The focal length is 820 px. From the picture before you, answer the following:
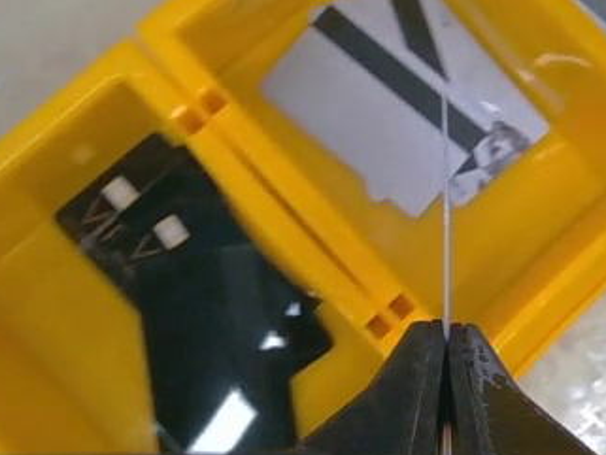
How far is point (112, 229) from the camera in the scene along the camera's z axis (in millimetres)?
343

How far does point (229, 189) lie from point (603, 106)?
0.14m

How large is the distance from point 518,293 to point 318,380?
9.0 centimetres

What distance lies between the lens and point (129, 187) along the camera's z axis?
1.127ft

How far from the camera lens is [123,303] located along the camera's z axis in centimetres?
34.5

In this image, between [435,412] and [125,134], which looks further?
[125,134]

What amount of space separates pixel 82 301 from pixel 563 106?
0.21 m

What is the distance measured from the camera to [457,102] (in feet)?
1.14

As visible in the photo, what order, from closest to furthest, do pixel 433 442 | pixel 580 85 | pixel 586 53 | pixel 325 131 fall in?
pixel 433 442
pixel 586 53
pixel 580 85
pixel 325 131

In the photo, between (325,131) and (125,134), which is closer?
(125,134)

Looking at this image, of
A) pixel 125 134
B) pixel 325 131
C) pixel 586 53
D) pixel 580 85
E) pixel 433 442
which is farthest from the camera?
pixel 325 131

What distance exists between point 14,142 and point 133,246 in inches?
3.10

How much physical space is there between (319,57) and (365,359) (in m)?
0.13

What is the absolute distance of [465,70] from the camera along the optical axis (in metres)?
0.35

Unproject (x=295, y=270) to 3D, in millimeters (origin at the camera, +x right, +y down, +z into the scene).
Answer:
(-1, 14, 269)

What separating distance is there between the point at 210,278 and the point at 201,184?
38 mm

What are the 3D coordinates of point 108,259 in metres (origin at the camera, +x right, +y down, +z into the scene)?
(-0.074, 0.012, 0.343)

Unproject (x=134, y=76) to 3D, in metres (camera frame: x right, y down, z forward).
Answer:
(-0.052, -0.048, 0.272)

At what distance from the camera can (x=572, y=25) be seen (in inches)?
10.81

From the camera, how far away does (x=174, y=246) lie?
1.121 feet

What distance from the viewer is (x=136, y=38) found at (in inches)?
10.78

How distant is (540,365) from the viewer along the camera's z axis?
346 millimetres

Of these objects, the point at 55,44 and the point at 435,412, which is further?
the point at 55,44
